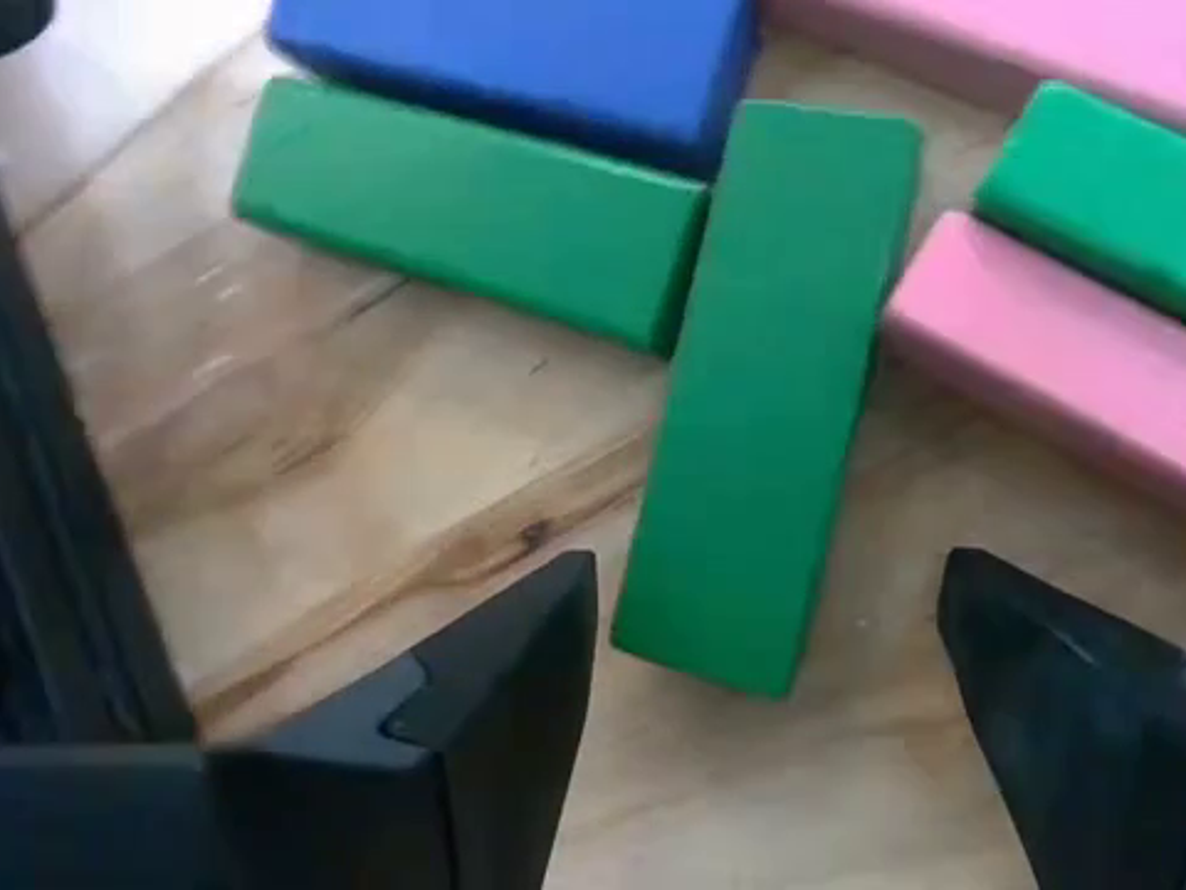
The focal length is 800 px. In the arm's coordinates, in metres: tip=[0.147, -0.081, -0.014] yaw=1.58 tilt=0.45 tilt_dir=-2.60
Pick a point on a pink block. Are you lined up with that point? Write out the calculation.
Pink block: pixel (1152, 446)
Going straight down, the gripper lands at: (786, 591)
Gap right in the picture: about 0.041 m
Gap up in the picture: about 0.019 m
Picture right, in the arm's axes = (cos(yaw), sin(yaw)) = (cos(1.58), sin(1.58)) = (-0.009, 1.000)
Picture up, in the arm's axes = (-sin(yaw), cos(yaw)) = (-1.000, -0.009)
Move = gap right * picture right + gap up * picture up = 0.041 * (-0.009, 1.000) + 0.019 * (-1.000, -0.009) = (-0.019, 0.041) m
Goal = tip + move = (0.147, -0.081) + (-0.019, 0.041) = (0.128, -0.040) m
Length of the move = sqrt((-0.019)^2 + 0.041^2) = 0.045 m
Lined up (within 0.02 m)? 0.045 >= 0.02, so no
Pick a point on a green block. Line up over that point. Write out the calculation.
Green block: pixel (767, 394)
Going straight down, the gripper lands at: (786, 591)
Gap right in the picture: about 0.000 m
Gap up in the picture: about 0.026 m
Picture right, in the arm's axes = (cos(yaw), sin(yaw)) = (cos(1.58), sin(1.58)) = (-0.009, 1.000)
Picture up, in the arm's axes = (-sin(yaw), cos(yaw)) = (-1.000, -0.009)
Move = gap right * picture right + gap up * picture up = 0.000 * (-0.009, 1.000) + 0.026 * (-1.000, -0.009) = (-0.026, 0.000) m
Goal = tip + move = (0.147, -0.081) + (-0.026, 0.000) = (0.121, -0.081) m
Length of the move = sqrt((-0.026)^2 + 0.000^2) = 0.026 m
Already lined up (within 0.02 m)? 0.026 >= 0.02, so no
